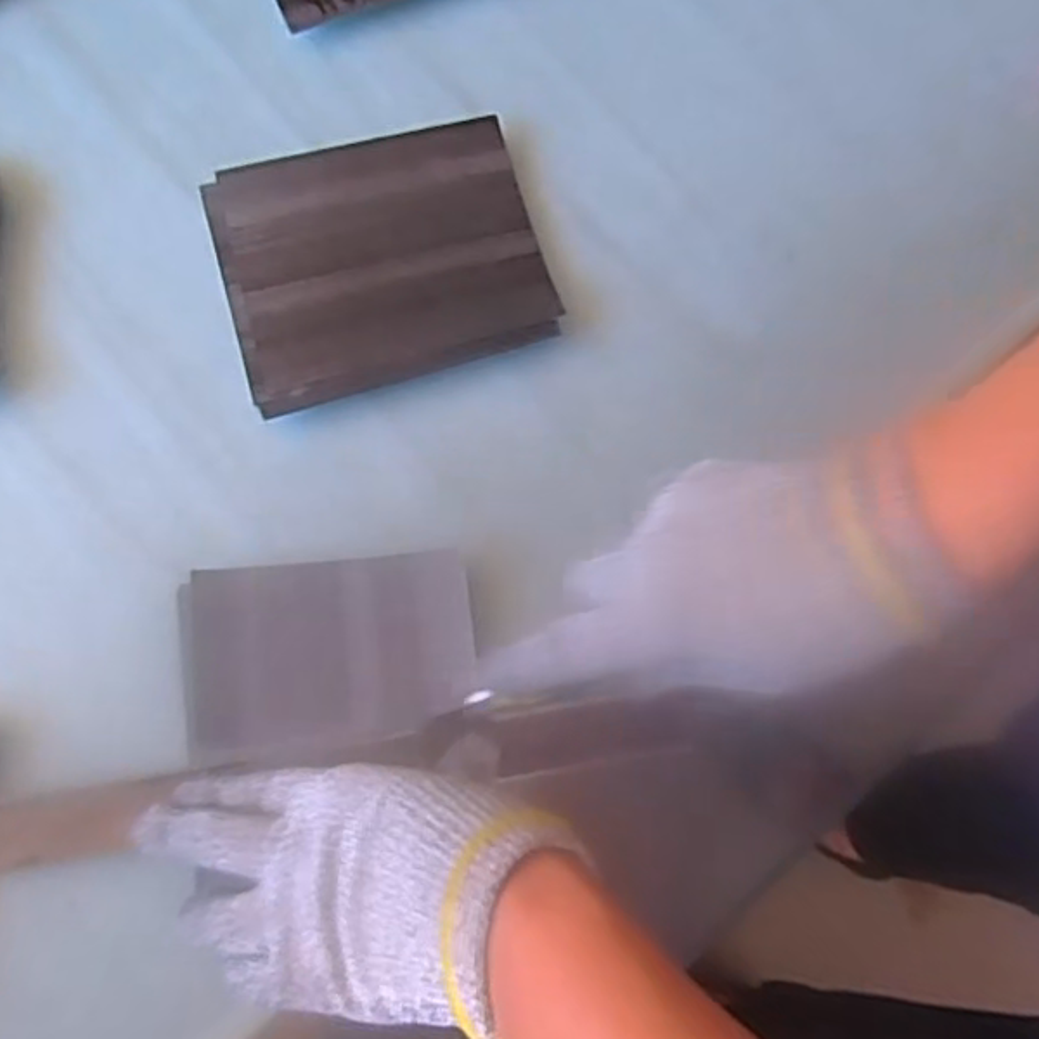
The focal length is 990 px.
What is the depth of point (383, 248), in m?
0.47
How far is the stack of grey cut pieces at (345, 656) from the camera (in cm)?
42.5
